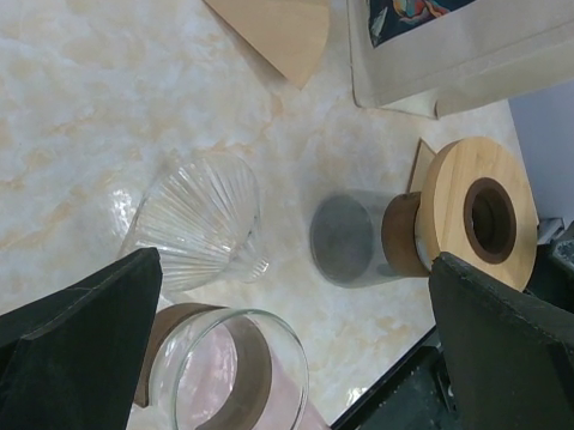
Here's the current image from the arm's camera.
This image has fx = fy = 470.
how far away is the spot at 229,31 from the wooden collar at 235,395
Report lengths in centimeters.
~27.4 cm.
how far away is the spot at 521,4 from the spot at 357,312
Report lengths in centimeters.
~29.1 cm.
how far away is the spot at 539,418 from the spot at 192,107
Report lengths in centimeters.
~31.3 cm.
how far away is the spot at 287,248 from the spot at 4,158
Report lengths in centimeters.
~21.6 cm.
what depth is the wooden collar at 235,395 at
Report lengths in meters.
~0.254 m.
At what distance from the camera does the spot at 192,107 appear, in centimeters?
~34.9 cm.
